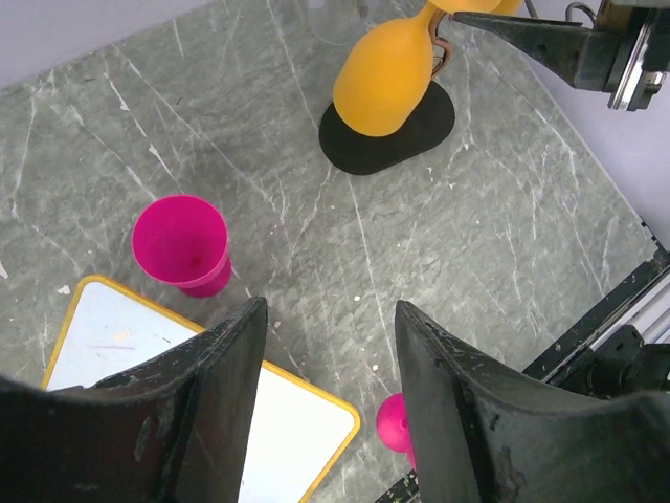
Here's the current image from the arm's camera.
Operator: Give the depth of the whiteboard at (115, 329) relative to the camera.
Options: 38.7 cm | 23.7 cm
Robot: 38.7 cm
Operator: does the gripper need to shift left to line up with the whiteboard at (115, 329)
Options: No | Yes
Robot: Yes
